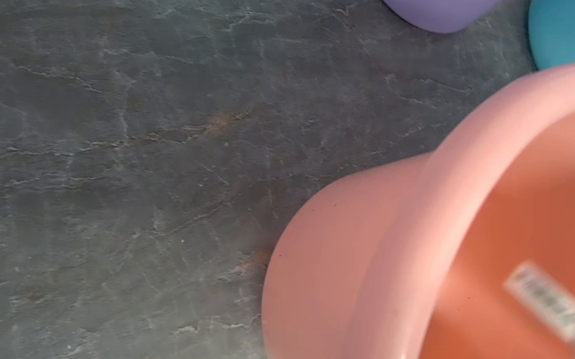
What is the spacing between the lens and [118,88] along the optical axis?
10.81 inches

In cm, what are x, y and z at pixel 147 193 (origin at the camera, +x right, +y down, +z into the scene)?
(-9.3, 1.1, 26.4)

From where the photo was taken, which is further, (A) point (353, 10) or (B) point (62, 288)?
(A) point (353, 10)

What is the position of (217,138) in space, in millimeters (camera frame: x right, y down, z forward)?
(-49, -28, 281)

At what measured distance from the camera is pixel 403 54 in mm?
329

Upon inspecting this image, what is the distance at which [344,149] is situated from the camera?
0.299 meters

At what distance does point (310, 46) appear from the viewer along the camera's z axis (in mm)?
311

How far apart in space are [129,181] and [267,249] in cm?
10.3

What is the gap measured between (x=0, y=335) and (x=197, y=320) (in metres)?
0.106

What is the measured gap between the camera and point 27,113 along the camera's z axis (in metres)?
0.262

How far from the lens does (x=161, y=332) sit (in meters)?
0.249

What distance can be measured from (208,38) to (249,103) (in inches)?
2.17

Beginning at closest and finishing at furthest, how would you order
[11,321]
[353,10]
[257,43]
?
[11,321], [257,43], [353,10]

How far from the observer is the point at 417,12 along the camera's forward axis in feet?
1.025

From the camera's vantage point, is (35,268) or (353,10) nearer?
(35,268)

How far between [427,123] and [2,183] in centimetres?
31.9

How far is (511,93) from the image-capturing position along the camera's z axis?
0.244 feet

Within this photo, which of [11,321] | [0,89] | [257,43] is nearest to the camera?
[11,321]

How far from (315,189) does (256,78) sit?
9.6 centimetres

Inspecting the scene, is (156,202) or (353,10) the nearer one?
(156,202)

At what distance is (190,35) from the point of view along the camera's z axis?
0.292m

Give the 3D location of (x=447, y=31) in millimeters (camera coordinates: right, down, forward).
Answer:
(162, -140, 334)

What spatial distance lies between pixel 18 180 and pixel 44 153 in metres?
0.020
